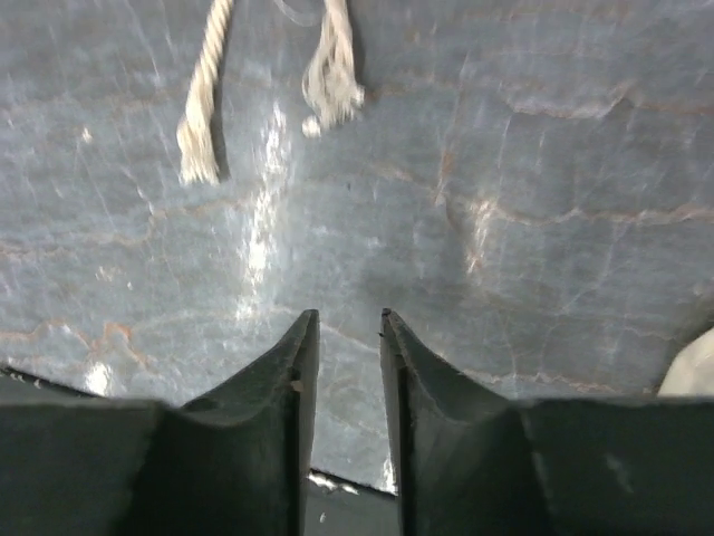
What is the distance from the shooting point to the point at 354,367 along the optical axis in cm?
19.0

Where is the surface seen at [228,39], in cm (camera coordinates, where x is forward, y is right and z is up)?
(16.6, -4.9, 8.8)

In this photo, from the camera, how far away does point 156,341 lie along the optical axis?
203mm

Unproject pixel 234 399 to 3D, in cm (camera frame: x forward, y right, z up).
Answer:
(7.9, -2.2, -2.4)

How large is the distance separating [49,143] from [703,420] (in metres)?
0.232

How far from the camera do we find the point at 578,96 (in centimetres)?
15.2

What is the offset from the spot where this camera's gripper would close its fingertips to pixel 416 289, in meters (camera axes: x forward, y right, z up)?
(0.028, 0.027, 0.010)

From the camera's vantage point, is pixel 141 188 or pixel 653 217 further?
pixel 141 188

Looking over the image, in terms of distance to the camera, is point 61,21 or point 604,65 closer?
point 604,65

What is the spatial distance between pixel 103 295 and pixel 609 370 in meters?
0.223

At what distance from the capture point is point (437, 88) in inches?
6.24

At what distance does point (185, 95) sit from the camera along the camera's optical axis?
17.3cm

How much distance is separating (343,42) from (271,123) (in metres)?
0.040

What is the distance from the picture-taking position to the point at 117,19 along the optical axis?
170mm

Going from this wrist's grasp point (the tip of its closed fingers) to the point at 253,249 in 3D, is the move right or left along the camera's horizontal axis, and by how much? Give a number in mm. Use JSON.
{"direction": "left", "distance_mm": 41}

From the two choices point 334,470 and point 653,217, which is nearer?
point 653,217

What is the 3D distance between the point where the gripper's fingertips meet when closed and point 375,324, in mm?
37

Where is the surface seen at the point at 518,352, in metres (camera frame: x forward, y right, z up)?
(0.177, 0.066, -0.034)

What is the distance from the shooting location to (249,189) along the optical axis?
179 mm

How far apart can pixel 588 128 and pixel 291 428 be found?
143mm

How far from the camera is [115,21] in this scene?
17.1 cm

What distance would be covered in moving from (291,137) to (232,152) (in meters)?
0.026

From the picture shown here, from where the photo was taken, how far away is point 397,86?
0.160 metres

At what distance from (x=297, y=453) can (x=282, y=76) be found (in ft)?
0.446

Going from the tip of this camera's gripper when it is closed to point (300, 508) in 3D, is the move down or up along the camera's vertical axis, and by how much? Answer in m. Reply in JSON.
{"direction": "down", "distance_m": 0.035}
